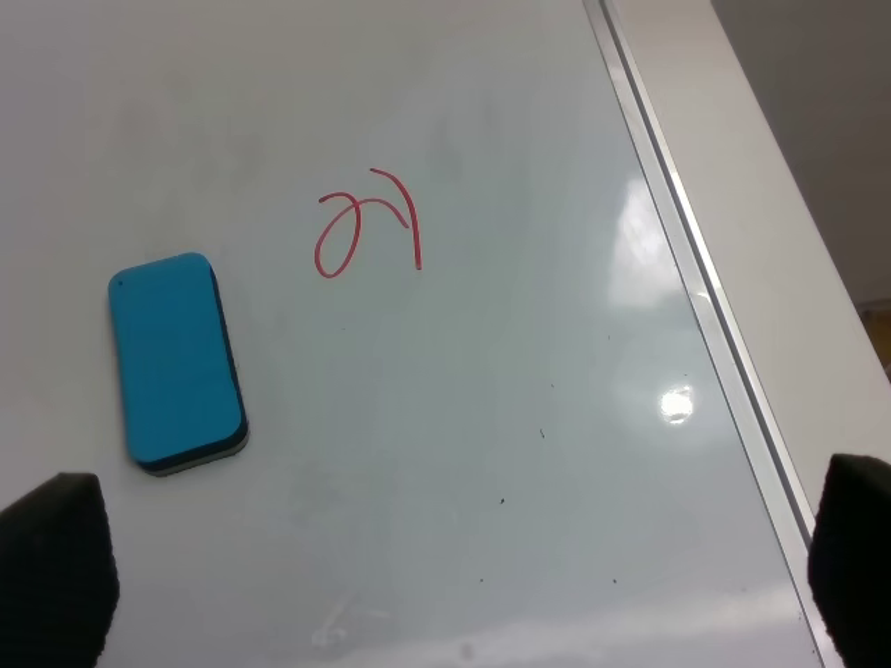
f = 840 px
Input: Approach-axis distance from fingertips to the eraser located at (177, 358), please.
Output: 27 cm
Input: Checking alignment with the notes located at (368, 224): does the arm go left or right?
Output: left
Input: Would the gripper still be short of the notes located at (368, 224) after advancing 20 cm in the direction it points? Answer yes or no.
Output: yes
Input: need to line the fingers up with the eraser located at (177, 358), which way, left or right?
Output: left
